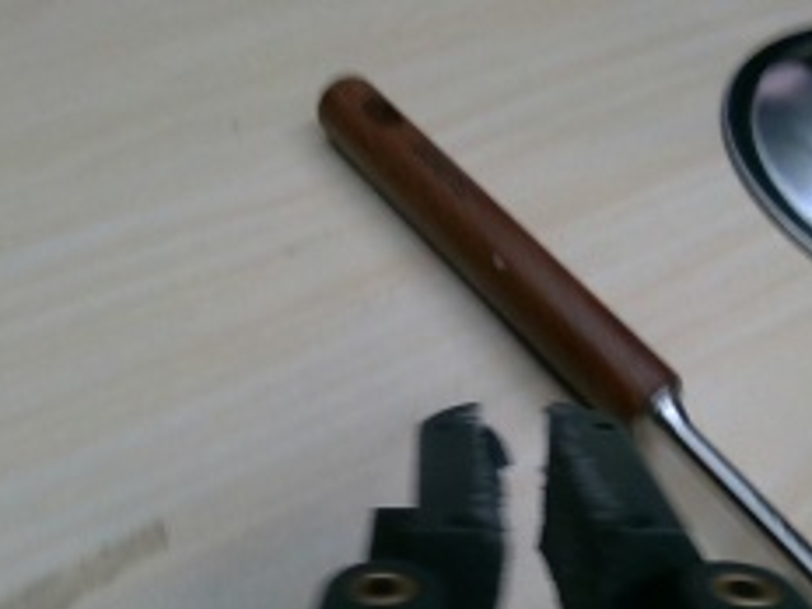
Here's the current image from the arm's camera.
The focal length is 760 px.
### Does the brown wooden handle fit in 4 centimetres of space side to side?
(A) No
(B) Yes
(B)

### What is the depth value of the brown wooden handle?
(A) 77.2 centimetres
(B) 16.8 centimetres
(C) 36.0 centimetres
(B)

